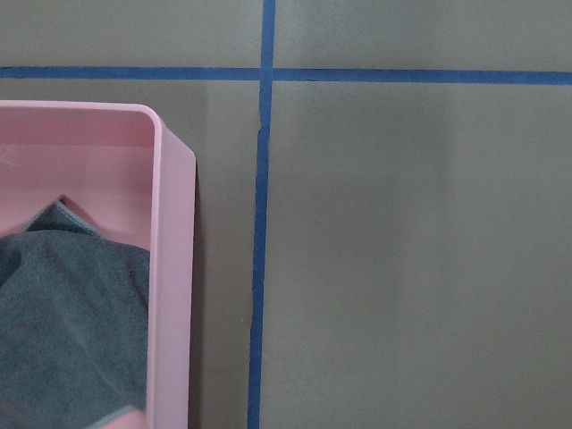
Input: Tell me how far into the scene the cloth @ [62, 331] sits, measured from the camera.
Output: roughly 33.2 centimeters
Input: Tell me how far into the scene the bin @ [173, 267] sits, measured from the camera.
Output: roughly 28.2 centimeters
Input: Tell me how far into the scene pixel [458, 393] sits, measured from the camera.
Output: roughly 33.2 centimeters
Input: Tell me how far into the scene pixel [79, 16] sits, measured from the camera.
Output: roughly 35.0 centimeters
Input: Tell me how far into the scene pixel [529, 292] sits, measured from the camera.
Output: roughly 32.8 centimeters
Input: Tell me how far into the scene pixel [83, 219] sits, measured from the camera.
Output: roughly 35.0 centimeters
